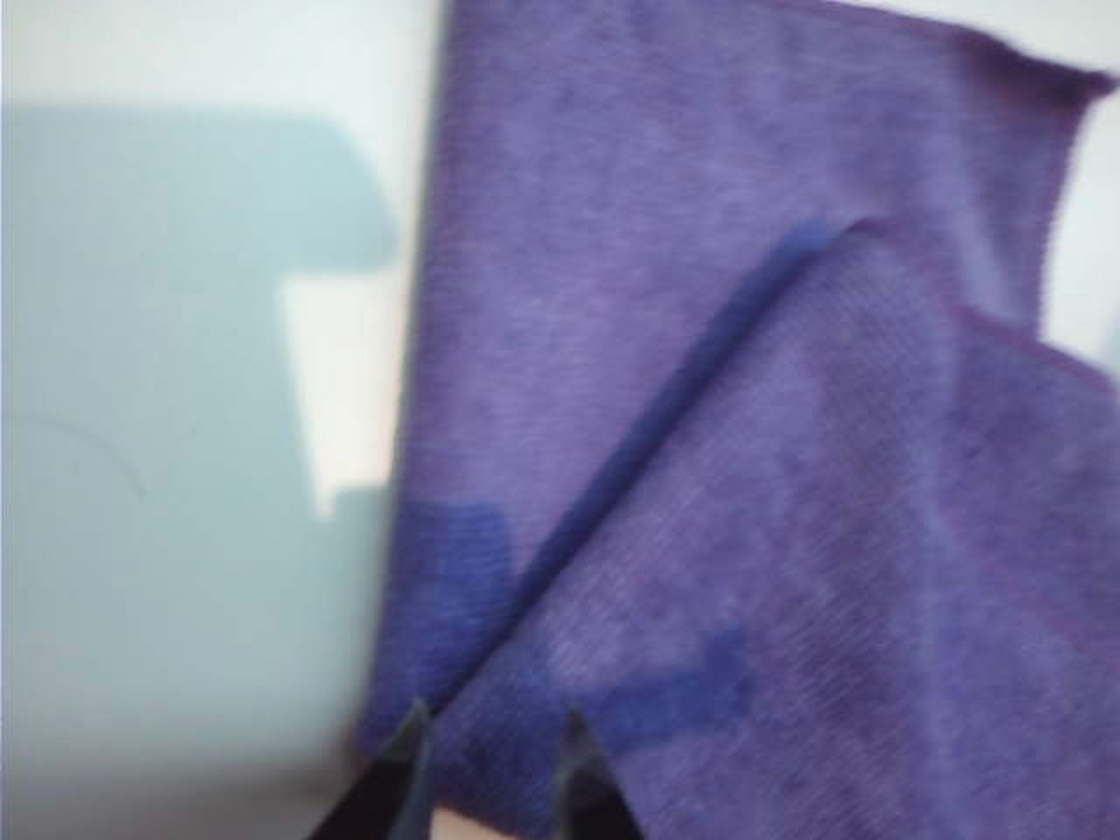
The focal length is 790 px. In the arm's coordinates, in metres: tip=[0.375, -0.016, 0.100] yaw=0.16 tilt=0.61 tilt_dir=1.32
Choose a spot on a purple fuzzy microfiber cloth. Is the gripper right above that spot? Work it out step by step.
Purple fuzzy microfiber cloth: at (756, 490)
Going straight down, the gripper lands at: (446, 643)
Error right in the image ≈ 0.056 m
Error up in the image ≈ 0.029 m
Image right, in the arm's axes = (cos(yaw), sin(yaw)) = (cos(0.16), sin(0.16)) = (0.987, 0.159)
Image up, in the arm's axes = (-sin(yaw), cos(yaw)) = (-0.159, 0.987)
Move = error right × image right + error up × image up = 0.056 × (0.987, 0.159) + 0.029 × (-0.159, 0.987) = (0.051, 0.038) m
New position = tip + move = (0.375, -0.016) + (0.051, 0.038) = (0.426, 0.022) m
Length of the move = √(0.051² + 0.038²) = 0.064 m
Lined up (within 0.02 m)? 0.064 ≥ 0.02, so no
